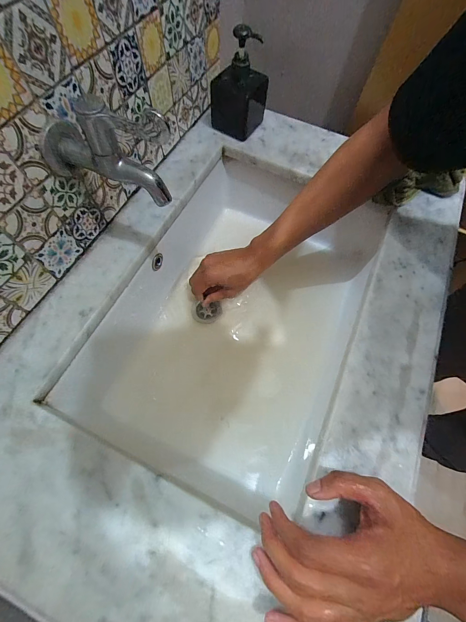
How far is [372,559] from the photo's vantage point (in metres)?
0.185

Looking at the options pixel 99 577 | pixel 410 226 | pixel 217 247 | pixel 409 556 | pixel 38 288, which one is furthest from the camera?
pixel 217 247

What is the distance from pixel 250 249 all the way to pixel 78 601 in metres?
0.436

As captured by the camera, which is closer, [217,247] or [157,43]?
[157,43]

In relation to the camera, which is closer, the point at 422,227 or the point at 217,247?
the point at 422,227

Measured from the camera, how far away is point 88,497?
0.799 ft

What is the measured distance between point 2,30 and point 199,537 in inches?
16.65

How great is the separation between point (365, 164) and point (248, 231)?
0.261m

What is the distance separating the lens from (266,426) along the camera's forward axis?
40.1cm

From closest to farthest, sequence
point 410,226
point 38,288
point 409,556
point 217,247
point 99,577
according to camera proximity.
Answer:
1. point 409,556
2. point 99,577
3. point 38,288
4. point 410,226
5. point 217,247

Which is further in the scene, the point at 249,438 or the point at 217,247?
the point at 217,247

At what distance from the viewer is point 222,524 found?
24.0cm

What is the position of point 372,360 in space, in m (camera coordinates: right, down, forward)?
(0.162, 0.058, 0.307)

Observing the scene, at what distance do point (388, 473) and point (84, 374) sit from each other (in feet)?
1.188

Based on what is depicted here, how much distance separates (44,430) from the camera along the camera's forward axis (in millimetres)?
263

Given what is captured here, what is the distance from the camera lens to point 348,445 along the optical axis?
0.270 metres

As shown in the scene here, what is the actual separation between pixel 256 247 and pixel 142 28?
0.936ft

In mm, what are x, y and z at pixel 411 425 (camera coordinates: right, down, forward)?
(189, 122, 280)

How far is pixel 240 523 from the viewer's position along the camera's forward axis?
0.801 feet

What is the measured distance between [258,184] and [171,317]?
0.287 m

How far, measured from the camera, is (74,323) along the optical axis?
306 millimetres

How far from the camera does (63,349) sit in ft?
0.961

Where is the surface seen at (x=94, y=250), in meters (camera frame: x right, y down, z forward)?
(-0.181, -0.079, 0.345)
